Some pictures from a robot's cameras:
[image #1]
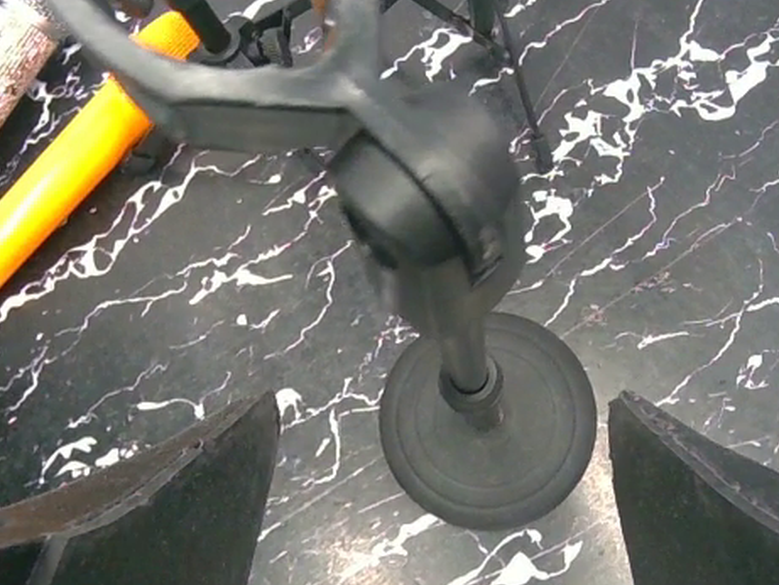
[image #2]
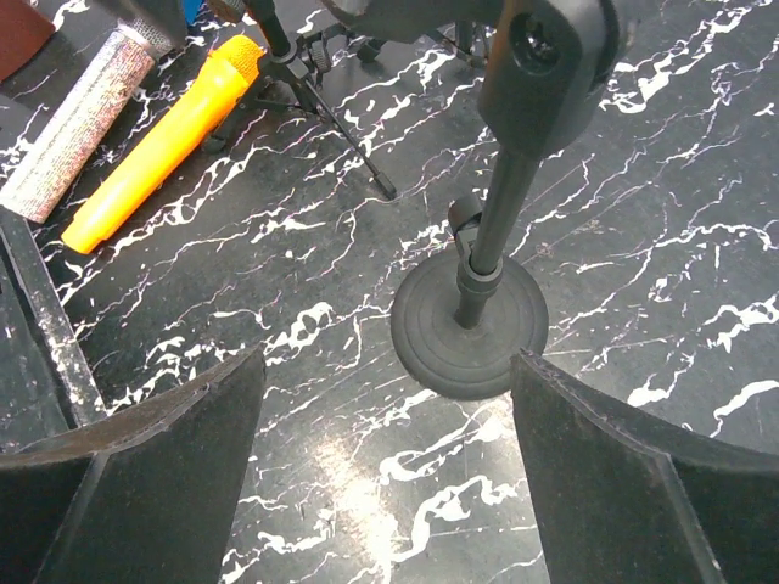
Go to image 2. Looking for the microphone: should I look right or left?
left
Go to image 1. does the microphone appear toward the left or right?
left
